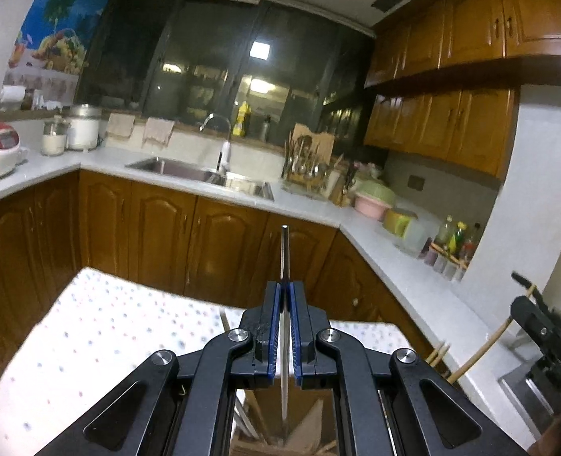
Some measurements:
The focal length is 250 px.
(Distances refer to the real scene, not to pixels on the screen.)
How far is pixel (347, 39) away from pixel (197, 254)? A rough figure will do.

6 ft

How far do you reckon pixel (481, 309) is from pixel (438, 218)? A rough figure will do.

2 ft

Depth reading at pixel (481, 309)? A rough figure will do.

2 ft

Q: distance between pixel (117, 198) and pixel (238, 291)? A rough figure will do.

3 ft

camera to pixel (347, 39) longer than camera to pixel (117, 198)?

yes

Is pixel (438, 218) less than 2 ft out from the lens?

no

